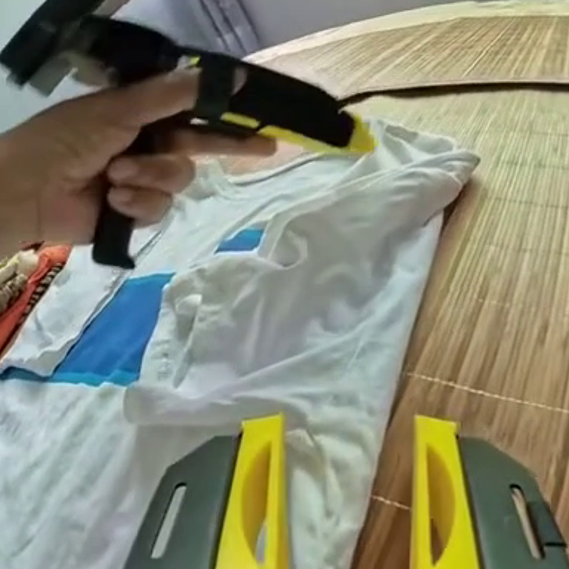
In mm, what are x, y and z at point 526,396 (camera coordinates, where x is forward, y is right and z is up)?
(179, 122, -50)

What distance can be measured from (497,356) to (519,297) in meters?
0.049

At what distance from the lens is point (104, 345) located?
1.303 ft

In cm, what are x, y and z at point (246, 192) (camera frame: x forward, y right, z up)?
(49.9, -4.6, 10.8)

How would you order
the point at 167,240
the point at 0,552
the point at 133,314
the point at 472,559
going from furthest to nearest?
the point at 167,240 → the point at 133,314 → the point at 0,552 → the point at 472,559

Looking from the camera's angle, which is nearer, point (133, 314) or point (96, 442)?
point (96, 442)

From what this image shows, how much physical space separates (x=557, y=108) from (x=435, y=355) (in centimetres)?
38.2

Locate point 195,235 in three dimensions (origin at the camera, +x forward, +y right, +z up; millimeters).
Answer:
(475, -98, 57)

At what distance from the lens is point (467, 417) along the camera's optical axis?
0.609ft

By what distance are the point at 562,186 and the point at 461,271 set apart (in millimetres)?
135

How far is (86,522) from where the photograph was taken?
236mm

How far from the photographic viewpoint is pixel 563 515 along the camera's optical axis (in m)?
0.127

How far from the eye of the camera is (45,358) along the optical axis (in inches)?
16.63

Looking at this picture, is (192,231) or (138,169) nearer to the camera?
(138,169)

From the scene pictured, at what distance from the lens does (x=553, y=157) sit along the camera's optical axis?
0.335 meters

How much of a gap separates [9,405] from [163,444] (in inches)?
11.16

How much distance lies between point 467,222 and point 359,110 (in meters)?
0.353

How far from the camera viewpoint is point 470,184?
0.344 metres

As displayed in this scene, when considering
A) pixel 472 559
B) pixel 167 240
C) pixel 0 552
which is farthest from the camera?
pixel 167 240

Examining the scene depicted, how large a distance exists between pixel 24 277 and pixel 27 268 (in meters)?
0.020

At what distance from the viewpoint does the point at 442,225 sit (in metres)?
0.312

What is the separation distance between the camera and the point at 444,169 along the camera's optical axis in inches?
12.85

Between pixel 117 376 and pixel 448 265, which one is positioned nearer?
pixel 448 265
